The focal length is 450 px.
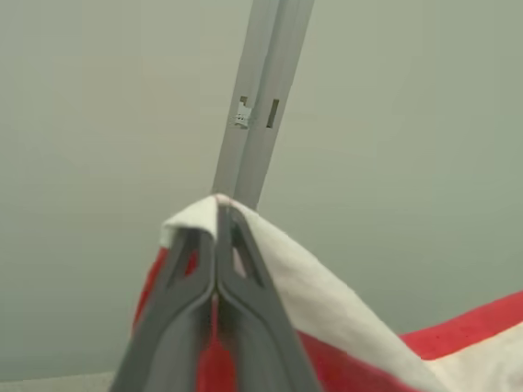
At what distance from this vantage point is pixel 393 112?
591 mm

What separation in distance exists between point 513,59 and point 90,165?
1.911 feet

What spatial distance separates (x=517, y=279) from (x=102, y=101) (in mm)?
822

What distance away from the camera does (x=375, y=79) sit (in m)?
0.557

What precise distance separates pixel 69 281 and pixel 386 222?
17.31 inches

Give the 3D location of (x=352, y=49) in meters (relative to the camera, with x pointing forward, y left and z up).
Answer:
(0.526, -0.103, 0.166)

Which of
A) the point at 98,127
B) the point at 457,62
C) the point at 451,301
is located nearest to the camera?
the point at 98,127

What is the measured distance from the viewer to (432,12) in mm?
558

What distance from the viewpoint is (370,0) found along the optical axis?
0.511 meters

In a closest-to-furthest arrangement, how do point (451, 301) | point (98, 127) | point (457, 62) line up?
point (98, 127), point (457, 62), point (451, 301)

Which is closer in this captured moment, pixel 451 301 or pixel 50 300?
pixel 50 300

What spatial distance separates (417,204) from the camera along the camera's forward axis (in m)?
0.686

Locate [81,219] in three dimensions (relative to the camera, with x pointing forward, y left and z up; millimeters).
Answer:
(440, 182, -24)

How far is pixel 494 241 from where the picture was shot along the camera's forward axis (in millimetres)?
821

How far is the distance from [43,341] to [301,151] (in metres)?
0.368

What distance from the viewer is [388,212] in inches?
26.13

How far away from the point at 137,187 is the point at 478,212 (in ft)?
1.873

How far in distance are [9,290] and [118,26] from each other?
0.287 meters

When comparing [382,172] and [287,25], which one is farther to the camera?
[382,172]

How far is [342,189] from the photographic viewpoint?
603mm

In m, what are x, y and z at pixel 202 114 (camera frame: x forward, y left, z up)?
(0.461, 0.061, 0.085)

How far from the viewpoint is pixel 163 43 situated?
41.3 cm
